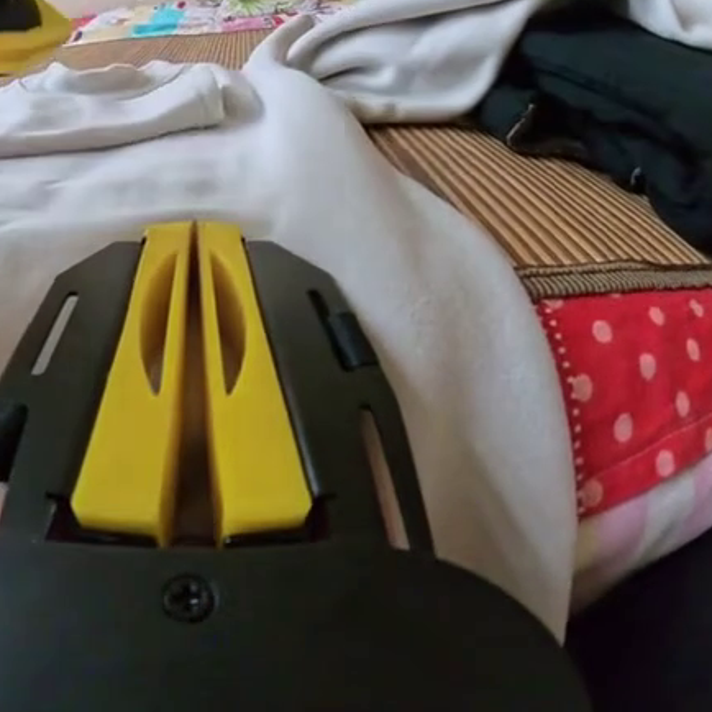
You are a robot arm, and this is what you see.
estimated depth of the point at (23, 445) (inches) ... 2.3
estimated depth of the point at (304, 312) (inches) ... 3.7
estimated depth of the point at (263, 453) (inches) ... 2.8
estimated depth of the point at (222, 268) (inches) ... 3.9
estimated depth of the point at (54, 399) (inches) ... 2.6
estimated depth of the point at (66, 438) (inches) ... 2.4
